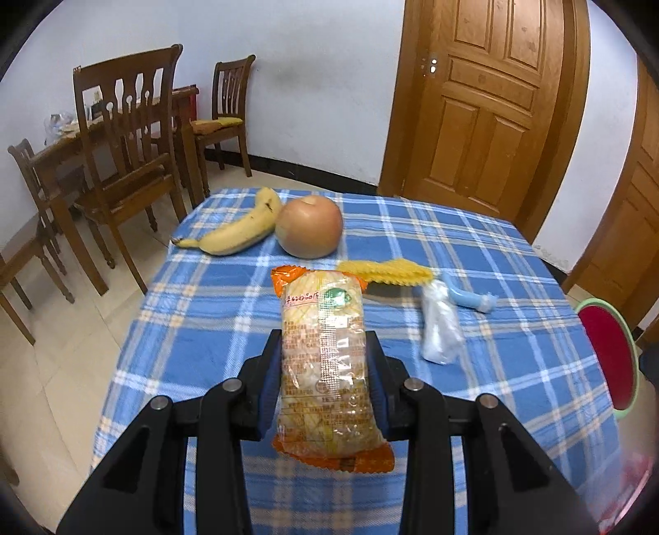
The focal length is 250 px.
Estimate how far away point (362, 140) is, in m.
1.29
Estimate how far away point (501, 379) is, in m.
0.17
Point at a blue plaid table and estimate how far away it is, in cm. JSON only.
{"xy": [206, 313], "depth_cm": 20.7}
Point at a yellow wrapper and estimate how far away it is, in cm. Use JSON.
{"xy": [387, 273], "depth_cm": 21.0}
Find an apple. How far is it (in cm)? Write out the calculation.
Pixel: (309, 225)
Edge pixels: (275, 227), (343, 227)
Size in the image = 343 − 275 = 68 px
True size ≈ 6.8 cm
Depth = focal length × true size / size in the image = 250 × 6.8 / 68 = 25.0 cm
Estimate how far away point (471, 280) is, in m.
0.27
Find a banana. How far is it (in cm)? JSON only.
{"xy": [239, 235], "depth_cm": 25.5}
